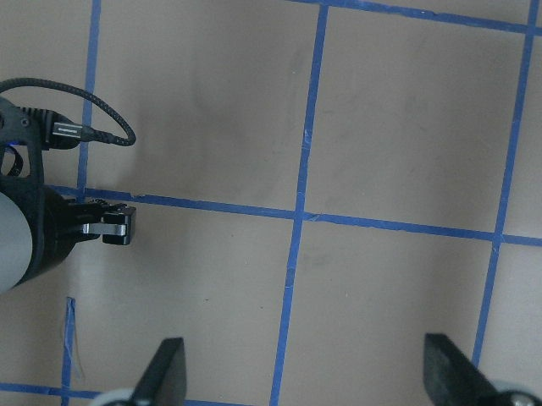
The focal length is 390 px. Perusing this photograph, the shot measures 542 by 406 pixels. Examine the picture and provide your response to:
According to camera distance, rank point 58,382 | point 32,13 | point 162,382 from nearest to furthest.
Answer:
point 162,382
point 32,13
point 58,382

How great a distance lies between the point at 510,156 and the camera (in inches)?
17.89

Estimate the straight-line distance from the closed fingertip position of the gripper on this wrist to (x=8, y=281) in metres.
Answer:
0.201

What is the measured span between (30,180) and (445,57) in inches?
16.71

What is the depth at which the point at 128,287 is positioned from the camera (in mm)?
449

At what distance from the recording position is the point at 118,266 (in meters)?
0.446

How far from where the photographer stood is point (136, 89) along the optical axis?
0.428 m

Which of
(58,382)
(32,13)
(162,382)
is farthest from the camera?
(58,382)

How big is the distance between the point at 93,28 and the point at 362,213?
360 mm

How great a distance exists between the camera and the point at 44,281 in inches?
17.48

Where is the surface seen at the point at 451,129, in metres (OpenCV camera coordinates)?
(0.201, -0.081, 0.448)

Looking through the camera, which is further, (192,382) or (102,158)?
(192,382)

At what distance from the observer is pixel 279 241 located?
1.484ft

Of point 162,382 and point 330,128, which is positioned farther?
point 330,128

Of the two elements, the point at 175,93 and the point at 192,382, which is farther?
the point at 192,382

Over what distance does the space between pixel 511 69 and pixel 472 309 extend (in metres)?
0.284

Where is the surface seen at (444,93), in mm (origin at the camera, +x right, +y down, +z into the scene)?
(191, -122, 444)

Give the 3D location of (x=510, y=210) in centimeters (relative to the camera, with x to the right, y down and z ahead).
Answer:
(27.6, 1.1, 46.1)

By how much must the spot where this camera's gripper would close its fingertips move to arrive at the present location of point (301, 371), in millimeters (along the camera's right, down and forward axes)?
(19, 146, 309)

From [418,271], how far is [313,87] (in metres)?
0.247

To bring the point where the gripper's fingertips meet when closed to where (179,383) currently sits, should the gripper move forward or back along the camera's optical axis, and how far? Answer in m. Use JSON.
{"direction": "back", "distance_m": 0.023}

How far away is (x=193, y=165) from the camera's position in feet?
1.441

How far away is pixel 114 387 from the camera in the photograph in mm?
460

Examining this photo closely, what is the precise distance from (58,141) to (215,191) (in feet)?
0.595

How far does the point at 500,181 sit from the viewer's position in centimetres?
45.7

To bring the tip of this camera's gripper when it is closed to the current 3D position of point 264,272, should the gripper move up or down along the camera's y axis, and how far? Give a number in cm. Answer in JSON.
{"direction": "down", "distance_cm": 2.4}

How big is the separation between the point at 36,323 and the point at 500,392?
48.7 cm
